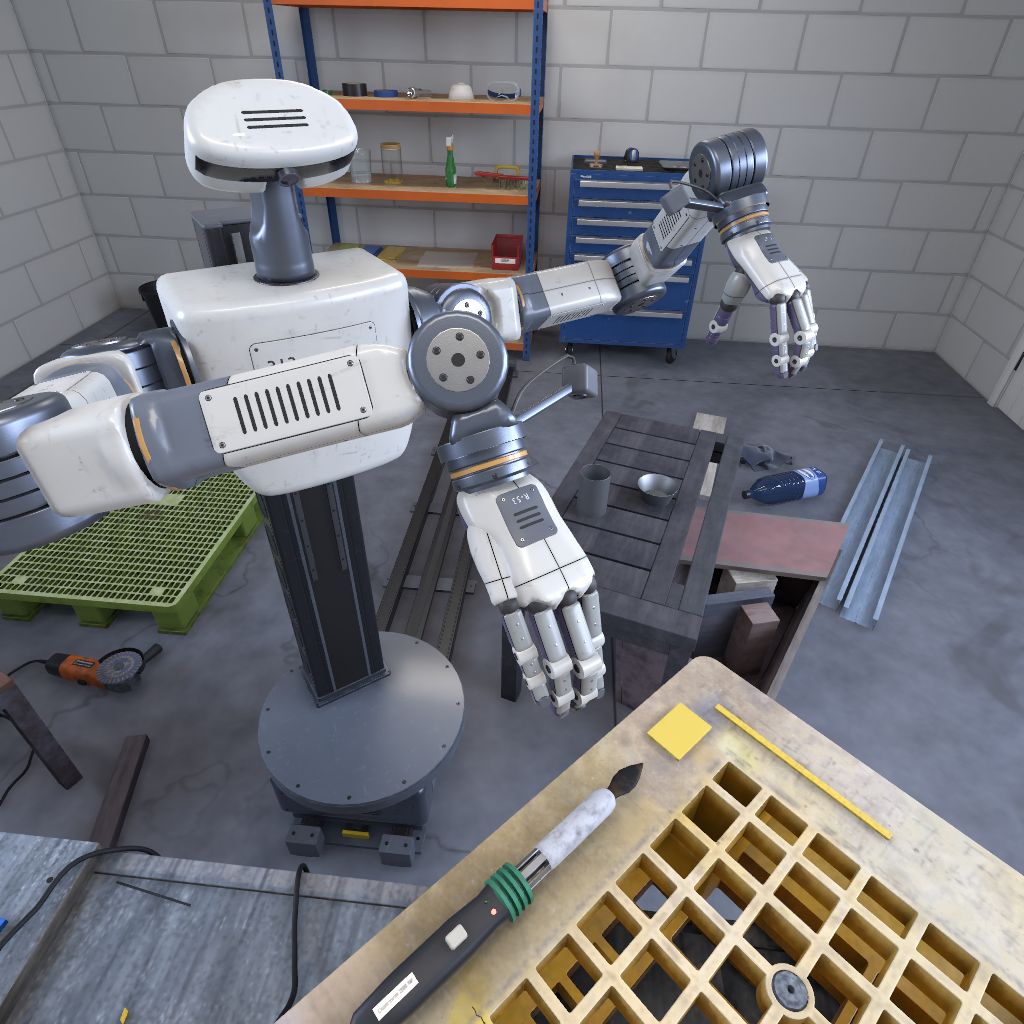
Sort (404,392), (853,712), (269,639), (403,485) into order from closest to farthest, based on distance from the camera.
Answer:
(404,392) < (853,712) < (269,639) < (403,485)

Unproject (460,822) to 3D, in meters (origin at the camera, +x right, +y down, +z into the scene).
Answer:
(-0.120, 0.726, 1.475)

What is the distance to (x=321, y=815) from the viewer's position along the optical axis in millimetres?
1429

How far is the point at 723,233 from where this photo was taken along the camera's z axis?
2.520ft

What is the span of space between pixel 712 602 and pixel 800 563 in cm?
29.6

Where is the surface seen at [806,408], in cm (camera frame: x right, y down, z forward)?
(148.0, -52.0, 316.8)

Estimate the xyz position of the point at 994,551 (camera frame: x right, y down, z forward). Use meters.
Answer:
(1.761, 0.144, 2.301)

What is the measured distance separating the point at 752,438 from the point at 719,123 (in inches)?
64.98

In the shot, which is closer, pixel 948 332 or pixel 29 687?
pixel 29 687

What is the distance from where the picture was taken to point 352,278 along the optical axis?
31.59 inches

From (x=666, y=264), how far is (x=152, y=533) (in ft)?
6.149

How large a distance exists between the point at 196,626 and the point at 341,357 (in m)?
1.804

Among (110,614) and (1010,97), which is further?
(1010,97)

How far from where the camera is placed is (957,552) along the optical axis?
2.293m

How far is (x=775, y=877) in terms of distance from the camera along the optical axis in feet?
1.928

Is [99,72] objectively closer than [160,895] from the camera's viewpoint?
No

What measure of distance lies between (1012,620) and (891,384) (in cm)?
178.5

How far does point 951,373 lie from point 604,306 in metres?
3.428

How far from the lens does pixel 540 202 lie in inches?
137.35

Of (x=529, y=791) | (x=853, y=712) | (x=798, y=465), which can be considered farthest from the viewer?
(x=798, y=465)

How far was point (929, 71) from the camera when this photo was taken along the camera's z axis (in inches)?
117.61

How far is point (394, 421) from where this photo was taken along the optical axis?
0.430 m

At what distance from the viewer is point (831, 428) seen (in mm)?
3009
